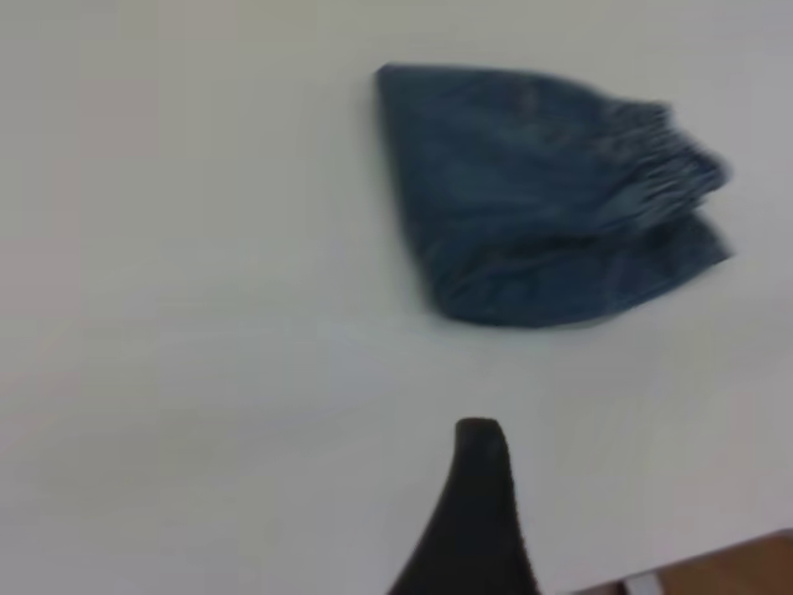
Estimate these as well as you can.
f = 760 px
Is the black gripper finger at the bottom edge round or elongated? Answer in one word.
Elongated
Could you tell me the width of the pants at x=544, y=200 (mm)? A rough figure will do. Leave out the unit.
246
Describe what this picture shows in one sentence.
A bunched-up, dark blue piece of fabric that looks like denim lies on a plain whitish surface, with a black gripper finger reaching in from the bottom and a brown area in the bottom right corner.
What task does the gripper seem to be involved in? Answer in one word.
Folding
